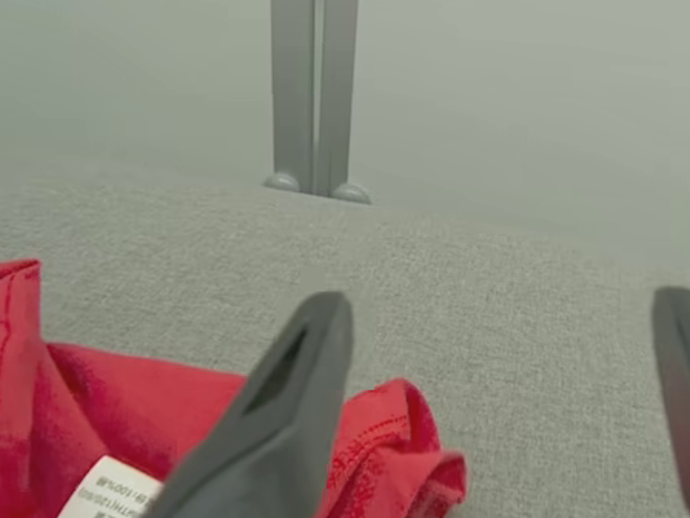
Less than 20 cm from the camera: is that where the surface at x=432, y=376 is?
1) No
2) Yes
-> 1)
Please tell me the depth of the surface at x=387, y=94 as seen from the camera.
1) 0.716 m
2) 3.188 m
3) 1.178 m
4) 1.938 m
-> 1)
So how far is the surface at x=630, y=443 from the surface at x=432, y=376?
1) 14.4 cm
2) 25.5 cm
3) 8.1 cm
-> 3)
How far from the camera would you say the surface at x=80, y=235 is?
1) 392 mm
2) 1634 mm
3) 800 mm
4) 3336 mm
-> 1)
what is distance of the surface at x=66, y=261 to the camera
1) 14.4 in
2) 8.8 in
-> 1)
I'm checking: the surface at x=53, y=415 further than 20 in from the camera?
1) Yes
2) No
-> 2)
